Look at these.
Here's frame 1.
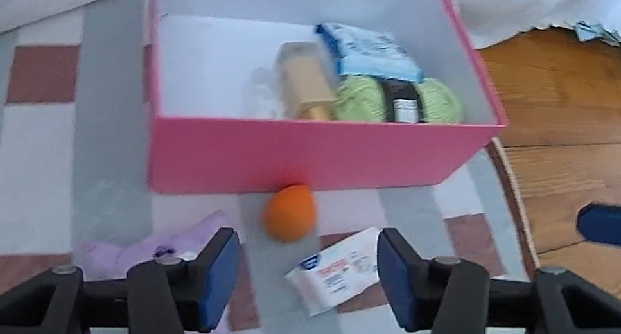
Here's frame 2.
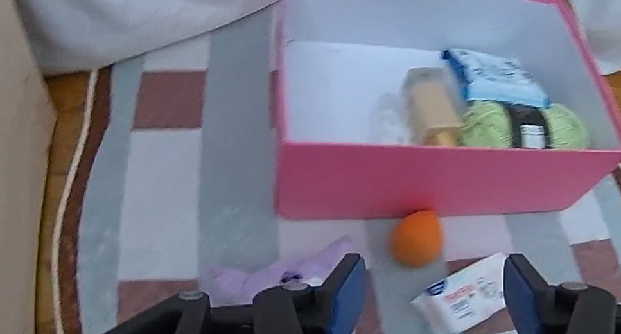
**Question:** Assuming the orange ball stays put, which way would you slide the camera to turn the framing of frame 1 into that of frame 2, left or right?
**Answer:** Left

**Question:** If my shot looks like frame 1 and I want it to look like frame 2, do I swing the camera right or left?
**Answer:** Left

